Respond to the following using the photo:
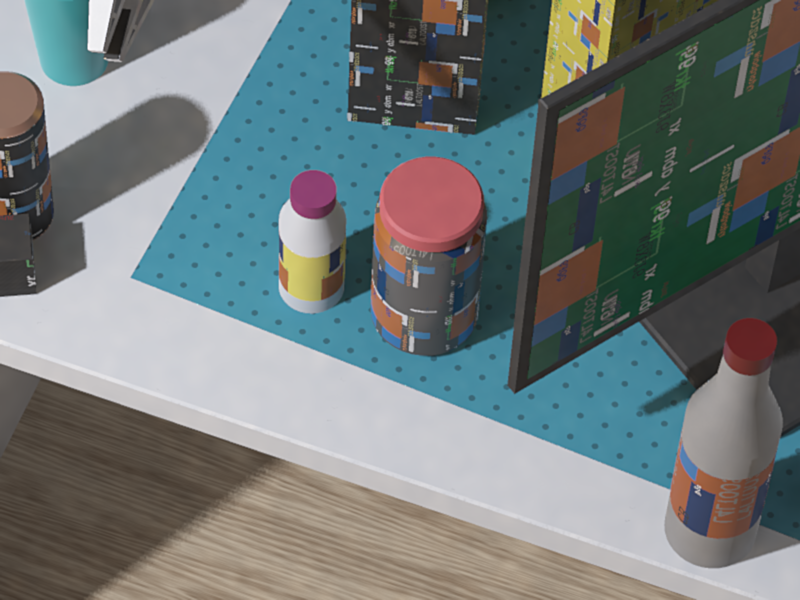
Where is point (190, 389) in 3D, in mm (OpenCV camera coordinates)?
(-138, 59, 2329)

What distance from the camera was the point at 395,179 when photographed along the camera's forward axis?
2255mm

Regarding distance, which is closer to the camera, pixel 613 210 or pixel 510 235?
pixel 613 210

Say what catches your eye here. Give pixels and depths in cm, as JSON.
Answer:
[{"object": "jar", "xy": [428, 256], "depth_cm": 224.5}]

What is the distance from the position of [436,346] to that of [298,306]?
99 mm

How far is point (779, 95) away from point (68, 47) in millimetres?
539

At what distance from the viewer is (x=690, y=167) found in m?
2.13

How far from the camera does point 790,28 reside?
207.0cm

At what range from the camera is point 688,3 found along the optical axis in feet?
7.63

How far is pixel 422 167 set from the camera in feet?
7.42

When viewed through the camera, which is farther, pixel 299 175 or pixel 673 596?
pixel 673 596

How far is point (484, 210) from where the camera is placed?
2.27m

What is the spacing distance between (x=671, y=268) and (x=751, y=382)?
143mm

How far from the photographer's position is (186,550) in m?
3.19

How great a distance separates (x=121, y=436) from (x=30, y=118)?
39.64 inches

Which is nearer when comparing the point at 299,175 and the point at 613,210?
the point at 613,210

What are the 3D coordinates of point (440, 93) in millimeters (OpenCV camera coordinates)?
(28, -141, 2409)

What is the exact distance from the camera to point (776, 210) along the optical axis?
7.393 ft
